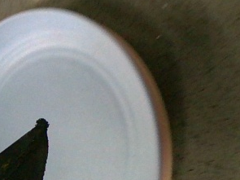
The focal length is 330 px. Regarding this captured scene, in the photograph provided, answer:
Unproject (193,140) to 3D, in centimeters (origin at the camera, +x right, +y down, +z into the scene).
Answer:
(5.3, 3.6, 23.5)

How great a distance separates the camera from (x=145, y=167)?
22.3 centimetres

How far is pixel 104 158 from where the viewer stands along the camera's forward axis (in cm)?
25.2

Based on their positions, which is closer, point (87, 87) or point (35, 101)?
point (87, 87)

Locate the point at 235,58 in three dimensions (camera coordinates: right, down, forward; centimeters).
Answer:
(8.2, -2.3, 22.3)

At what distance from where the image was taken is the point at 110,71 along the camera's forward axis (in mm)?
250

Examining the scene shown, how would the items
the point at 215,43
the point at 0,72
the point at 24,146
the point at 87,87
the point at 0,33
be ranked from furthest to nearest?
the point at 0,72, the point at 0,33, the point at 87,87, the point at 215,43, the point at 24,146

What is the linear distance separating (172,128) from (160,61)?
0.052 metres

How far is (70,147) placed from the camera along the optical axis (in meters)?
0.270

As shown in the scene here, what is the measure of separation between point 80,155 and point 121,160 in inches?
1.54

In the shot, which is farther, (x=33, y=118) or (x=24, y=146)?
(x=33, y=118)

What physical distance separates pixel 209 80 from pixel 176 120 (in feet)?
0.127

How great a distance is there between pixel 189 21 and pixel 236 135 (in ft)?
0.302

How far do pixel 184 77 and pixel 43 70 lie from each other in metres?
0.125

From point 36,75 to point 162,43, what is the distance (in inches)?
4.61

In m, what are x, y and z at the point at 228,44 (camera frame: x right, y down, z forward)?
(0.079, -0.033, 0.227)

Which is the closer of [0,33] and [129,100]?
[129,100]

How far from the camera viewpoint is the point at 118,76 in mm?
245

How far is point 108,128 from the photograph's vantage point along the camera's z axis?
0.252m

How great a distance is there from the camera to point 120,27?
276 millimetres

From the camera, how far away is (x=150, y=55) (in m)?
0.258

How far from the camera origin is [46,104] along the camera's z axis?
0.941ft

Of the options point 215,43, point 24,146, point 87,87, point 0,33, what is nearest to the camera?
point 24,146
